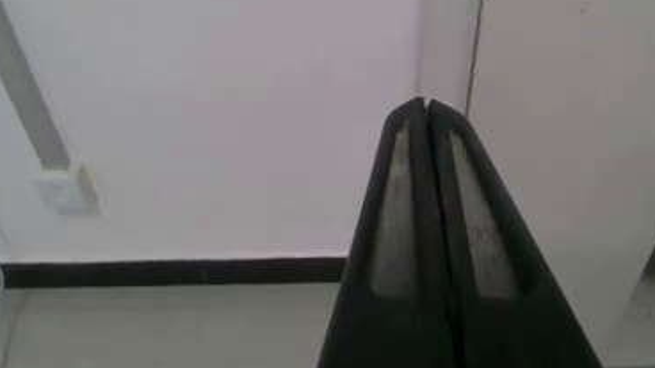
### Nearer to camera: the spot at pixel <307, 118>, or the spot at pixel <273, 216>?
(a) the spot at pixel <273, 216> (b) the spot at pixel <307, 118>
(b)

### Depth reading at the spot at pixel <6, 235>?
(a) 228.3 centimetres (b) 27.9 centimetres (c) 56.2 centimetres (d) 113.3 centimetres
(d)

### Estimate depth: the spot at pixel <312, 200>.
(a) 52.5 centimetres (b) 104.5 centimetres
(b)

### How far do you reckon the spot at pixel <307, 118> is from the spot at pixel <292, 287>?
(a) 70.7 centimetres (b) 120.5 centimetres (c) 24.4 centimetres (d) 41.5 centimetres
(d)

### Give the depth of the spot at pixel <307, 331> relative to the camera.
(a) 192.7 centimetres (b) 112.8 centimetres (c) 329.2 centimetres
(b)

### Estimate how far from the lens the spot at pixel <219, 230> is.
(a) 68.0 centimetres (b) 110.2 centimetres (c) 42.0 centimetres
(b)

